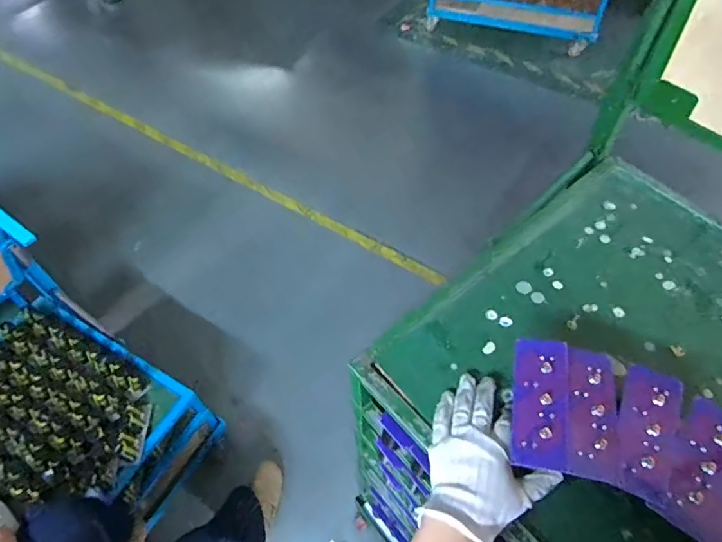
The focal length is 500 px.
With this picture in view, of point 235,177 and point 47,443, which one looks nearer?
point 47,443

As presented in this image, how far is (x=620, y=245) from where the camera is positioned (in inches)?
27.78

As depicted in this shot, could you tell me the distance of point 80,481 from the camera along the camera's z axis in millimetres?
1071

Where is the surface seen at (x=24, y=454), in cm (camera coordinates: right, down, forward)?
(-74.8, 40.9, 110.3)

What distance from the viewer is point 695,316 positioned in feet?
2.12

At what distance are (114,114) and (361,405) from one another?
226.4 cm

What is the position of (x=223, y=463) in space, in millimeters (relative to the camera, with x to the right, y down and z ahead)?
(-391, 547, 1410)

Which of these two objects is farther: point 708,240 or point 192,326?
point 192,326

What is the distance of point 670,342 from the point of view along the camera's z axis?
62.4cm

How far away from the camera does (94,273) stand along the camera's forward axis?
181.8 cm

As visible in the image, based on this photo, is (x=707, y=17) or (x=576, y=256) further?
(x=576, y=256)

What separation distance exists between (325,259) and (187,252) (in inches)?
20.58

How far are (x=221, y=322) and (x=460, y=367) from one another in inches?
53.15

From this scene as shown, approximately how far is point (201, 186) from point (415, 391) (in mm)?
1730

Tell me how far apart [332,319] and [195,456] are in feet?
2.39

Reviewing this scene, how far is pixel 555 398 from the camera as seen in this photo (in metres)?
0.52

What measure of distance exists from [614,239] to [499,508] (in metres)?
0.43

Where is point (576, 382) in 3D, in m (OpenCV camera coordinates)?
(0.231, 0.120, 0.532)

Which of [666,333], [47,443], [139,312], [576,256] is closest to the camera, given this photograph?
[666,333]

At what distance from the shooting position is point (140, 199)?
6.819 ft

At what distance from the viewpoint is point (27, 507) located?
1.03 metres

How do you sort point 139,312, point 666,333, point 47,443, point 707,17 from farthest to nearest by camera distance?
point 139,312
point 47,443
point 666,333
point 707,17

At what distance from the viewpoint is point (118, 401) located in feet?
3.83
